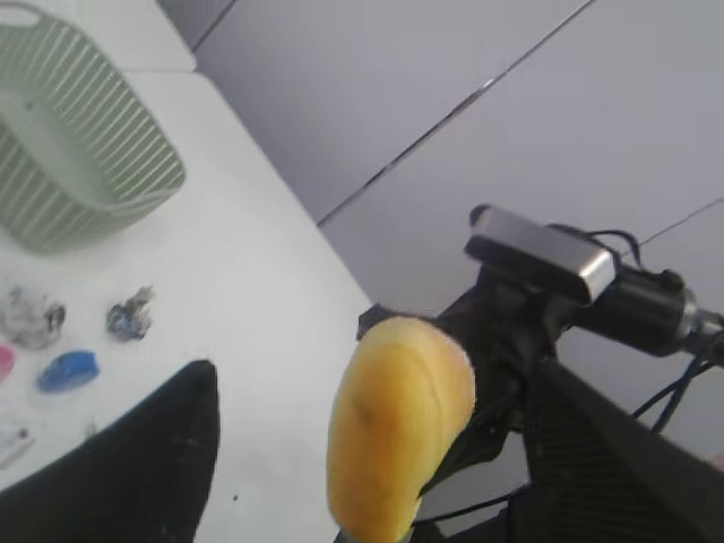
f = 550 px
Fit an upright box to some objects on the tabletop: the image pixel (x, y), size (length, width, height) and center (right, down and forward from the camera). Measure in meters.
1. blue plastic object: [72, 370]; [0.032, 0.019, 0.036]; [-0.229, 0.080, 0.442] m
2. crumpled grey object: [130, 320]; [0.038, 0.025, 0.037]; [-0.211, 0.041, 0.511] m

